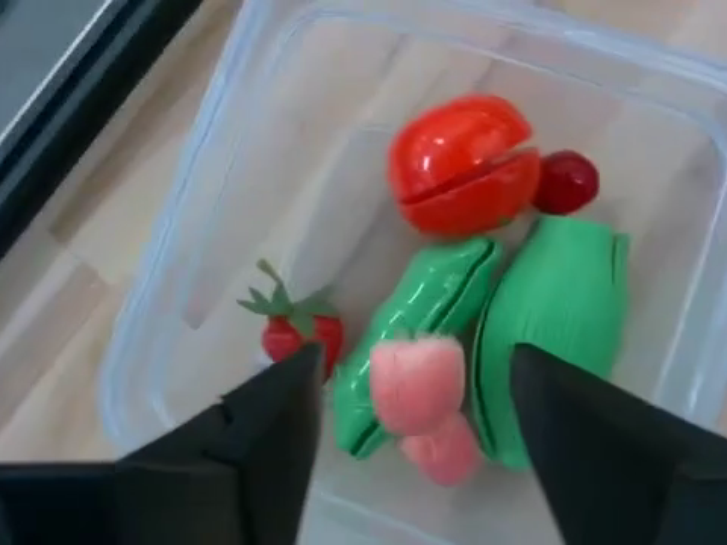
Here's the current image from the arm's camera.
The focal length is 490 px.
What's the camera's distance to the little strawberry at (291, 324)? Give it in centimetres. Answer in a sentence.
From the viewpoint of this photo, the little strawberry at (291, 324) is 21.5 cm away.

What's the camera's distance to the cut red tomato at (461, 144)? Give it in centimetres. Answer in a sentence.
From the viewpoint of this photo, the cut red tomato at (461, 144) is 19.0 cm away.

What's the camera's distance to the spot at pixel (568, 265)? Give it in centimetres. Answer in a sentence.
From the viewpoint of this photo, the spot at pixel (568, 265) is 18.4 cm away.

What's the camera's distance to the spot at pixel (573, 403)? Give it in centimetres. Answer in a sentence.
From the viewpoint of this photo, the spot at pixel (573, 403) is 7.8 cm away.

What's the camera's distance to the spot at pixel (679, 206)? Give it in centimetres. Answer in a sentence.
From the viewpoint of this photo, the spot at pixel (679, 206) is 22.7 cm away.

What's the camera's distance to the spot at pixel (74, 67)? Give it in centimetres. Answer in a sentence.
From the viewpoint of this photo, the spot at pixel (74, 67) is 27.3 cm away.

